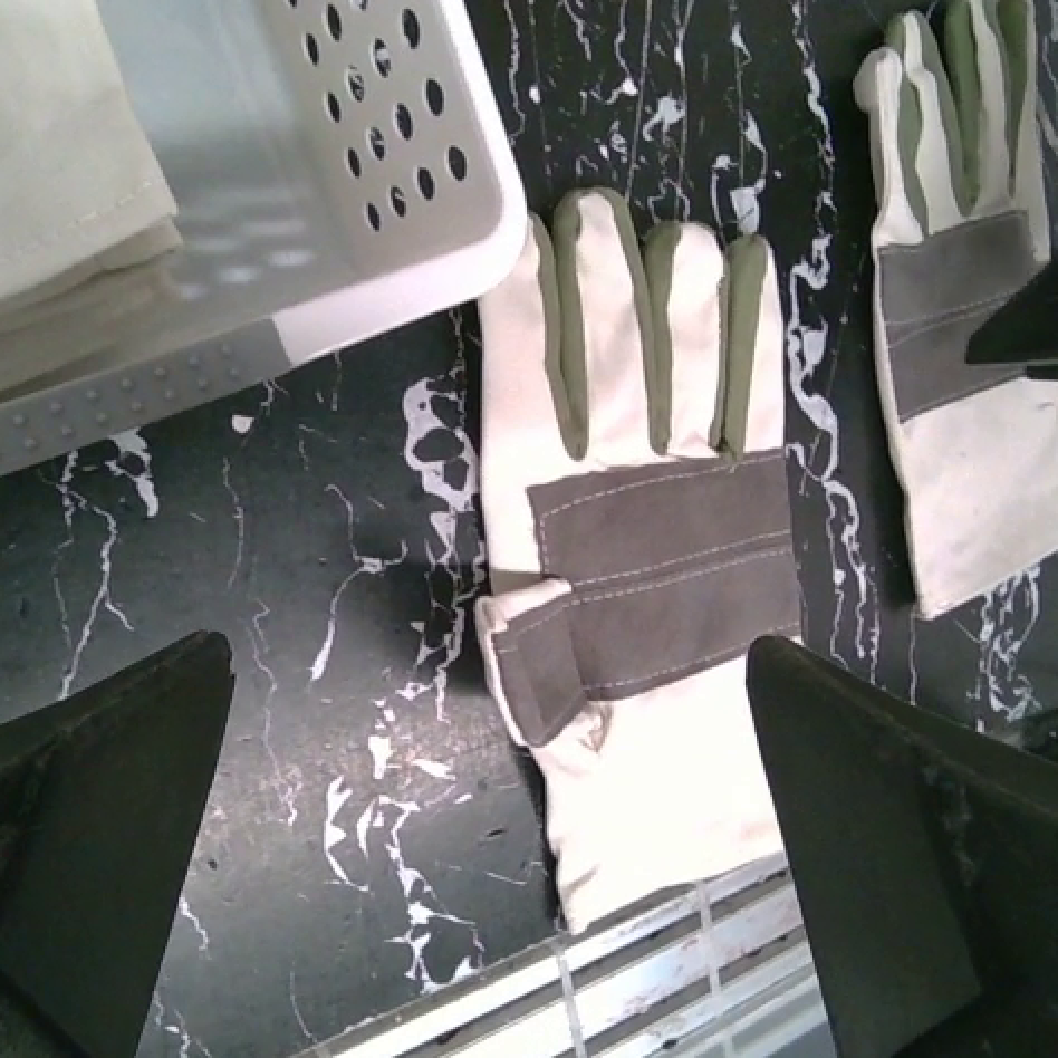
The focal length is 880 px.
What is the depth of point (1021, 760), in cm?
9.2
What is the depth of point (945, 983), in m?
0.09
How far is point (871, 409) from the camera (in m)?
0.38
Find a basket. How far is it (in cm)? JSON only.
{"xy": [326, 132], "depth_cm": 23.9}
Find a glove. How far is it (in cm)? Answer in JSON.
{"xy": [635, 469], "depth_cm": 30.3}
